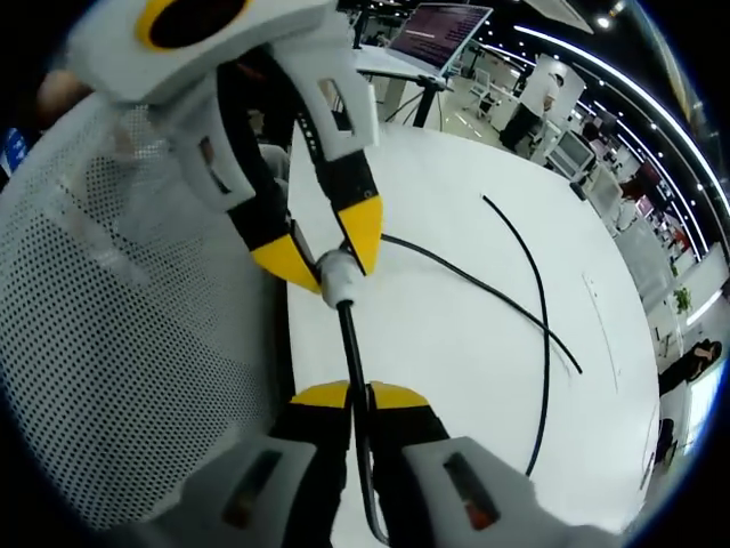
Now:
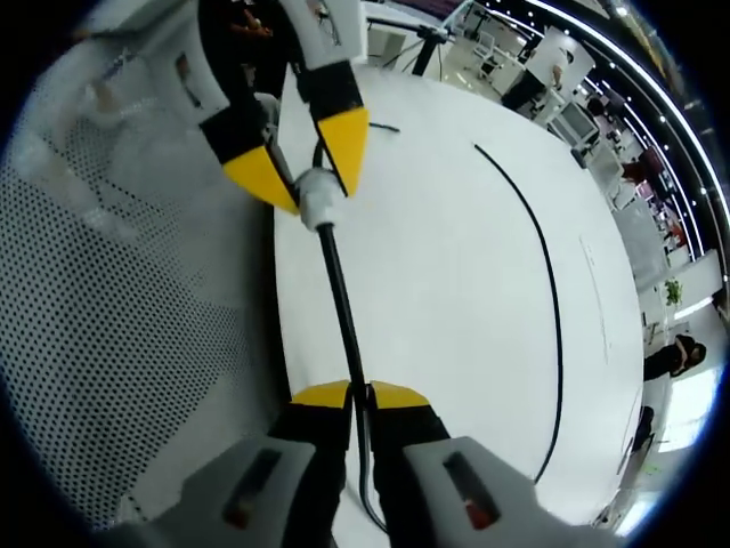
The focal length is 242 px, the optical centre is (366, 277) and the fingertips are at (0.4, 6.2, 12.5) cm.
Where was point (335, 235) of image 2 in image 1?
[353, 311]
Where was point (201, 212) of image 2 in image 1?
[210, 259]
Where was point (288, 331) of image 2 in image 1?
[298, 369]
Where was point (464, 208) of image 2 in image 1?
[469, 264]
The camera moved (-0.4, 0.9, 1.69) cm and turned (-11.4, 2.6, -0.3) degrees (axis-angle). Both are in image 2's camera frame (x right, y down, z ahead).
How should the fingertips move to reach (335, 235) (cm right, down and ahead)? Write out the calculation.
Same point in image 1: (353, 311)
Lens distortion: too large to triangulate
Depth by eye ~ 21.7 cm
Right of the camera = (x - centre x) * depth / focal length = (335 - 366) * 21.7 / 242 = -2.8 cm
Down from the camera = (y - centre y) * depth / focal length = (235 - 277) * 21.7 / 242 = -3.8 cm
Offset = (right, down, depth) - fingertips = (-2.8, -3.8, 21.7) - (0.4, 6.2, 12.5) = (-3.2, -10.0, 9.2) cm
Between the fingers? no
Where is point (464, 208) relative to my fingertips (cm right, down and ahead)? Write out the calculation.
Same point in image 1: (469, 264)
Lens distortion: small
Corrected for the turn = (469, 264) rotated by (11.4, -2.6, 0.3) degrees = (459, 216)
Shift in y = 216 - 208 = 8 px, too small to triangulate
Depth by eye ~ 27.4 cm
Right of the camera ~ 12.2 cm
Down from the camera ~ -8.5 cm
Offset = (right, down, depth) - fingertips = (12.2, -8.5, 27.4) - (0.4, 6.2, 12.5) = (11.8, -14.7, 14.9) cm
Between the fingers? no
